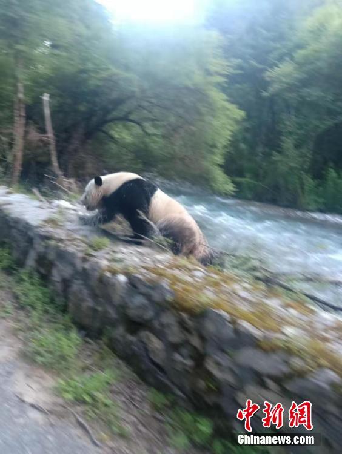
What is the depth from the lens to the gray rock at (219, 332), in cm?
323.2
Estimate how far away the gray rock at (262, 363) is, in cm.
292.2
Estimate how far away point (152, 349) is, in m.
3.660
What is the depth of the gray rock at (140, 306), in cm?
384.2
